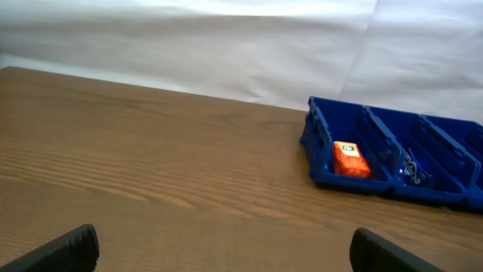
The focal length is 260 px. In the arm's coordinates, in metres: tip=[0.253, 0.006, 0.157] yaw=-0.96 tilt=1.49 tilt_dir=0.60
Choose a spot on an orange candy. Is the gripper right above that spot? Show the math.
Orange candy: pixel (350, 165)
Spot straight below the gripper: below the picture
Error right in the picture ≈ 0.185 m
Error up in the picture ≈ 0.247 m
Picture right, in the arm's axes = (cos(yaw), sin(yaw)) = (cos(-0.96), sin(-0.96)) = (0.574, -0.819)
Picture up, in the arm's axes = (-sin(yaw), cos(yaw)) = (0.819, 0.574)
Move = error right × picture right + error up × picture up = 0.185 × (0.574, -0.819) + 0.247 × (0.819, 0.574) = (0.308, -0.010) m
Target = tip + move = (0.253, 0.006) + (0.308, -0.010) = (0.561, -0.004) m
Distance to move = √(0.308² + (-0.010)²) = 0.308 m
Lined up (within 0.02 m)? 0.308 ≥ 0.02, so no
